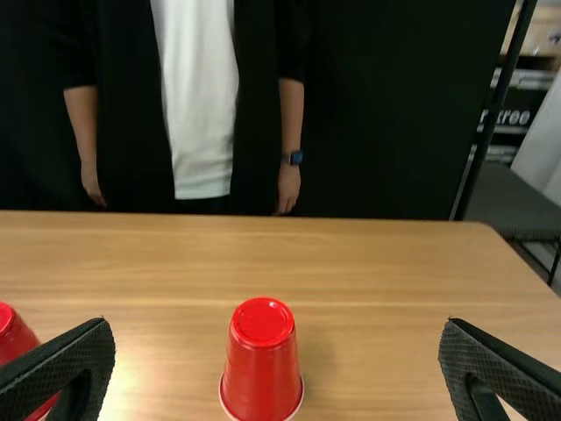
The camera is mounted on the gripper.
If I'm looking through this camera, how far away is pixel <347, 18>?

About 691 millimeters

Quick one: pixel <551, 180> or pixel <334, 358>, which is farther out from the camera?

Pixel <551, 180>

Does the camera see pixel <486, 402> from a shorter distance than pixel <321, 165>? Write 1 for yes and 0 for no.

1

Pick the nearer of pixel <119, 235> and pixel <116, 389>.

Pixel <116, 389>

